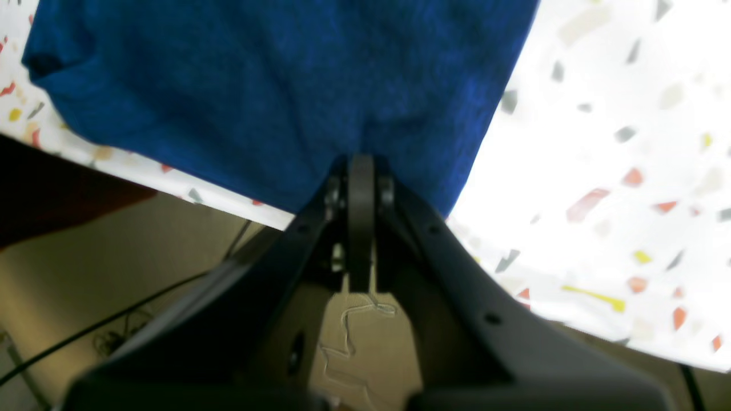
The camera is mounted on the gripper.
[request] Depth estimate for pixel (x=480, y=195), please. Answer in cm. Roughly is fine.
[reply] Close to 15 cm.
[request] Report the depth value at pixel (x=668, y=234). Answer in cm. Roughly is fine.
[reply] 14 cm or so.
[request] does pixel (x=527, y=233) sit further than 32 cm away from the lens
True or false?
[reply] False
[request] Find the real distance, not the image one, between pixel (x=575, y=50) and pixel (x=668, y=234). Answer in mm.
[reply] Roughly 94 mm in a straight line.
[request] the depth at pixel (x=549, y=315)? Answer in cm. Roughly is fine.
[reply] Depth: 16 cm.
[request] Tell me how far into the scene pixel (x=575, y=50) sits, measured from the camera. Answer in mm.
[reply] Looks like 121 mm.
